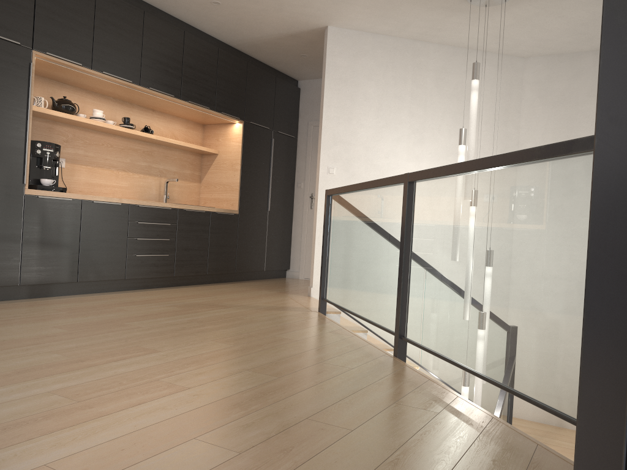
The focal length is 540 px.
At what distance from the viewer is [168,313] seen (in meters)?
3.92

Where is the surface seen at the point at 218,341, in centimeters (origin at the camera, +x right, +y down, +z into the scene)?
(-54, 60, 307)

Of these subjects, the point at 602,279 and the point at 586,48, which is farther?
the point at 586,48

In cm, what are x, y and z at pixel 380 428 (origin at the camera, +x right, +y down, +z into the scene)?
(23, 66, 185)

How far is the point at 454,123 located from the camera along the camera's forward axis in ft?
18.9

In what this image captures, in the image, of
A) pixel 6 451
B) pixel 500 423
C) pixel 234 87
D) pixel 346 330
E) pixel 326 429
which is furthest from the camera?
pixel 234 87

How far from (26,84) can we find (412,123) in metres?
3.55

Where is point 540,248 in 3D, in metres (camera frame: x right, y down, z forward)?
(0.79, 0.05, 1.90)

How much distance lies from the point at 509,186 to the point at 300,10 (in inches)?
142

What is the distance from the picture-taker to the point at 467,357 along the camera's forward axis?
231 cm

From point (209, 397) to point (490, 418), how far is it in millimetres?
1054

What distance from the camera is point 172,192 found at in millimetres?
6239

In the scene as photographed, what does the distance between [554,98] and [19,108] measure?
16.8ft

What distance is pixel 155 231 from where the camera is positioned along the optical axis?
17.3 ft

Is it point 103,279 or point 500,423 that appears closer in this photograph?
point 500,423

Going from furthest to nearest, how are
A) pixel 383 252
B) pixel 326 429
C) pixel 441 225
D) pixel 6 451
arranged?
pixel 383 252 → pixel 441 225 → pixel 326 429 → pixel 6 451

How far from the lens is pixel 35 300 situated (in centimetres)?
418

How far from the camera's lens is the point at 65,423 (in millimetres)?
1722

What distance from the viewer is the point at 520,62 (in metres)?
5.96

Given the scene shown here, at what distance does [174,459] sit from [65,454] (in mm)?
301

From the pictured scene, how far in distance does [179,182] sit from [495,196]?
15.7 feet

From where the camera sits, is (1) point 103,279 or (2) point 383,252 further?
(1) point 103,279

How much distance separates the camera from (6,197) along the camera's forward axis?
3978 millimetres
